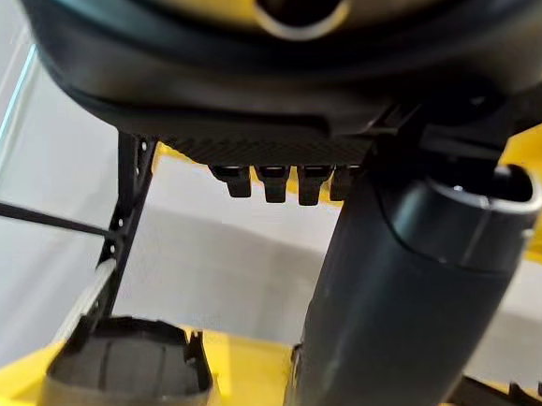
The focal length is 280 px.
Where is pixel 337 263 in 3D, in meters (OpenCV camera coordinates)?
(0.017, 0.015, 0.070)

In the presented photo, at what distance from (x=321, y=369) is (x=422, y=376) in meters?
0.026

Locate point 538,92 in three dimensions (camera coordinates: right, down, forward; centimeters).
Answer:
(5.1, -2.1, 5.1)

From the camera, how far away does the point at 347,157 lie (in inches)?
3.12

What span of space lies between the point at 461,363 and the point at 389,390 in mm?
18

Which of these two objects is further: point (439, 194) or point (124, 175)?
point (124, 175)

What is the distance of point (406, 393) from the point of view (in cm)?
6.3

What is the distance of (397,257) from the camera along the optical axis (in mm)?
57

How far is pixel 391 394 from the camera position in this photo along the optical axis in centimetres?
6.4

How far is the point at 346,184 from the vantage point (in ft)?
0.409

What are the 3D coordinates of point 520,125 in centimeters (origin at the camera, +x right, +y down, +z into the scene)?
(5.0, -1.6, 5.4)

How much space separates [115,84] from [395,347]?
79 mm

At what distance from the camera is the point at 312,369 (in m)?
0.078

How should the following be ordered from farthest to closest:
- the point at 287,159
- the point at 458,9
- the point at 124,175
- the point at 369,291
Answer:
the point at 124,175, the point at 287,159, the point at 369,291, the point at 458,9

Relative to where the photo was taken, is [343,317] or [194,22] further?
[343,317]

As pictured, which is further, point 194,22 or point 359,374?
point 359,374

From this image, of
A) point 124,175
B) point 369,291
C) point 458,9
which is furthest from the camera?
point 124,175

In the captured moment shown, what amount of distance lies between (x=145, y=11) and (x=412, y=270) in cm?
6.5

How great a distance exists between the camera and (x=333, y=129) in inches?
2.34

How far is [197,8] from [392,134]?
0.042 m

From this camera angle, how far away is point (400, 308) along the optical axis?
0.059 meters

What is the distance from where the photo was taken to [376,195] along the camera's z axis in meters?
0.061
